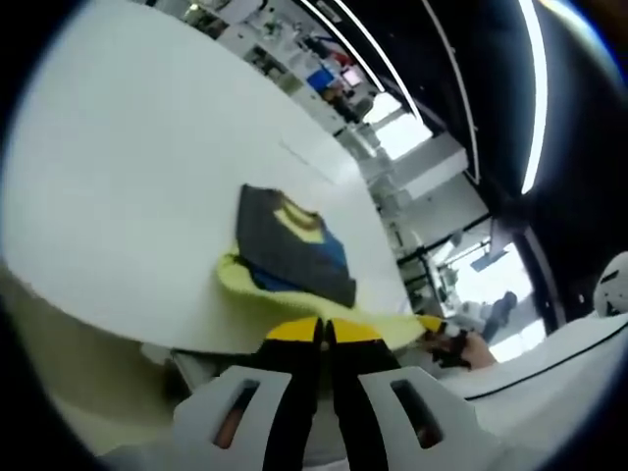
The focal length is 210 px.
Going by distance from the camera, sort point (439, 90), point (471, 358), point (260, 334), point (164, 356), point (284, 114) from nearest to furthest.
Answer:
1. point (164, 356)
2. point (260, 334)
3. point (471, 358)
4. point (284, 114)
5. point (439, 90)

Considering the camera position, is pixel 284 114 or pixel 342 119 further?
pixel 342 119

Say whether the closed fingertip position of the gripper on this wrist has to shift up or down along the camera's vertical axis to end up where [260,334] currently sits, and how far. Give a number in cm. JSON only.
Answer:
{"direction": "down", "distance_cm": 9.2}

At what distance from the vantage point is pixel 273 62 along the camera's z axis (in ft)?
10.251

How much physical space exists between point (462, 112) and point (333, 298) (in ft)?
13.893

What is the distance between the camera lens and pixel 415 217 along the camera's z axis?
502.1 centimetres

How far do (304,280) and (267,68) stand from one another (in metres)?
4.720

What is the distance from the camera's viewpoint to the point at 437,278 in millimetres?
1006

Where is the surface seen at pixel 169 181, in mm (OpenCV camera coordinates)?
(-225, -73, 240)

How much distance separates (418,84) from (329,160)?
4683mm

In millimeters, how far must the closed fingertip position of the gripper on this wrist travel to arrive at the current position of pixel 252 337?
173

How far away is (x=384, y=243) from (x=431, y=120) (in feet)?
17.599

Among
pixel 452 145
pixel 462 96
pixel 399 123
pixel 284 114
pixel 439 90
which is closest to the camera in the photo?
pixel 284 114

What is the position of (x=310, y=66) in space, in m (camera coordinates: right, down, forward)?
(-0.136, -1.943, 1.901)

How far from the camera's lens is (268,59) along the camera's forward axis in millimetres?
3086

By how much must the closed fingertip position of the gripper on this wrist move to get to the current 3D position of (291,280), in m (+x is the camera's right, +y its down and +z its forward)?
(-0.050, 0.036, 0.228)

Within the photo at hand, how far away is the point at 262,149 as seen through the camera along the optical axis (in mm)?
502

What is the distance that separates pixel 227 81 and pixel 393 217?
3.695 meters

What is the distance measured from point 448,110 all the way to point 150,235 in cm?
488.5

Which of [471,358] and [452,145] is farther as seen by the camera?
[452,145]

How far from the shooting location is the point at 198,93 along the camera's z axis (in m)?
0.375

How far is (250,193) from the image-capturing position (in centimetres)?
37.3

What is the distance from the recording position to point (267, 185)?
1.448 feet

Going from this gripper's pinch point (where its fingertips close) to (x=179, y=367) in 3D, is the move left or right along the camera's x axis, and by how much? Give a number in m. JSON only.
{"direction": "left", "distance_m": 0.148}

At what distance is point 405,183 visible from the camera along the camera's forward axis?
418.6cm

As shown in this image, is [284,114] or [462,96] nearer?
[284,114]

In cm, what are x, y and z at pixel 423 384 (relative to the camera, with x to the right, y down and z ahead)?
(3.5, 5.2, 5.0)
